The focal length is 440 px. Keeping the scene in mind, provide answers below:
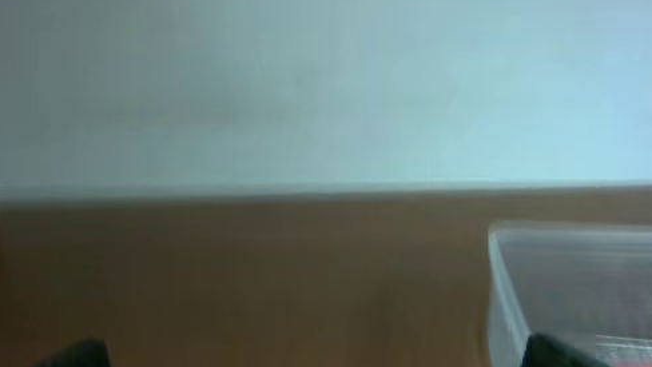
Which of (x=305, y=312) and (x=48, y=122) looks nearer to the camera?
(x=305, y=312)

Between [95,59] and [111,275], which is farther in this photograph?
[95,59]

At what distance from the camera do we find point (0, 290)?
0.43 metres

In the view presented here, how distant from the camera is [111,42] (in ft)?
1.89

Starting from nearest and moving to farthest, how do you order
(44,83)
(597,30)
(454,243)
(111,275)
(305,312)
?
(305,312)
(111,275)
(454,243)
(597,30)
(44,83)

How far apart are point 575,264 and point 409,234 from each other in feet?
0.69

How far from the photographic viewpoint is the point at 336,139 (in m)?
0.62

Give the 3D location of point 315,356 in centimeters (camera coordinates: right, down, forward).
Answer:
(-0.8, 13.9, 33.9)

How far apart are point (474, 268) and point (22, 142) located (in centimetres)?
65.1

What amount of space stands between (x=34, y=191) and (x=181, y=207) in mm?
264

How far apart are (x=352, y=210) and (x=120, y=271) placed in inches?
11.30

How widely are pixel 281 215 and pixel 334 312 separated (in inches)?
8.05

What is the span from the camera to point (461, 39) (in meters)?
0.56

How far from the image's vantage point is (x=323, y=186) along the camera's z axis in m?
0.65

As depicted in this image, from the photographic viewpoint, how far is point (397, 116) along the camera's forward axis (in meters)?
0.60

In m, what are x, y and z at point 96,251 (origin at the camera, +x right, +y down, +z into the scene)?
(-0.267, 0.080, 0.496)

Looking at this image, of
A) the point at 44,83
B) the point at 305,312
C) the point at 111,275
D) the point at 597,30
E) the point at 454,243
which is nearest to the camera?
the point at 305,312

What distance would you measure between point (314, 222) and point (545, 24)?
37.9 cm

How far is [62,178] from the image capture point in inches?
25.86

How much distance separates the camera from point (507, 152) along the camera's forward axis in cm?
61.7

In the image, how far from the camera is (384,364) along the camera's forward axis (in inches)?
12.95

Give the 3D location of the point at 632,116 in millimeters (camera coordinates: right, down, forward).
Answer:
(413, -90, 591)

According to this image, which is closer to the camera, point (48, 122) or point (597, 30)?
point (597, 30)
